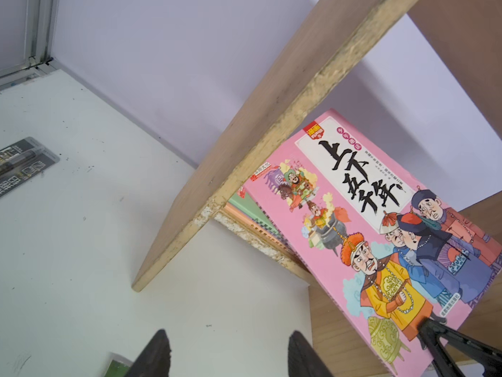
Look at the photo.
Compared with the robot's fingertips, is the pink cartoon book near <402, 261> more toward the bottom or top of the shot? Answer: top
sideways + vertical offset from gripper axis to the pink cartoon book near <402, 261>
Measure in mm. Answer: 183 millimeters to the right, 77 millimeters down
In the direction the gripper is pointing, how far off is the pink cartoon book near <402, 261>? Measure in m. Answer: 0.137 meters
